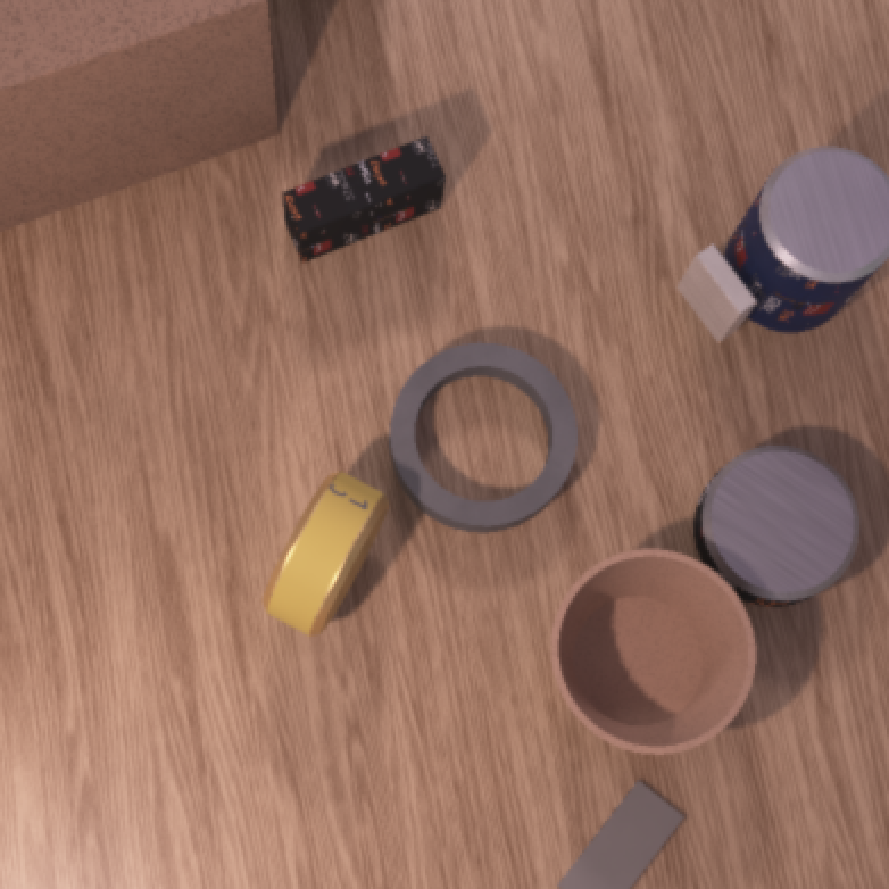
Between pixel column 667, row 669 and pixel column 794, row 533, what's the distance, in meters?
0.101
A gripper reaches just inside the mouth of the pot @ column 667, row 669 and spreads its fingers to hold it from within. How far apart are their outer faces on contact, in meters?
0.099
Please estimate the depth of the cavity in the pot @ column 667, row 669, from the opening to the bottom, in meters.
0.055
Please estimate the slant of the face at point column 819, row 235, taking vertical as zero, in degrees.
90
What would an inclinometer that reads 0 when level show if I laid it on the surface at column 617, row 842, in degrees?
0
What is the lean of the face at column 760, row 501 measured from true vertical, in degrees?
90
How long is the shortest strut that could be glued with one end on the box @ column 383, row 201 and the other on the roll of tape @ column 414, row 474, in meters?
0.083
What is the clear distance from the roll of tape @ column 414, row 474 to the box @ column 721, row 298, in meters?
0.093
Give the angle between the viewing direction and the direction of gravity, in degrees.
12
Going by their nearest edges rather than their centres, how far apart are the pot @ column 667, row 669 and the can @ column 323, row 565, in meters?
0.104
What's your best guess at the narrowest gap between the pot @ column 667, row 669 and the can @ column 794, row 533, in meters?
0.014
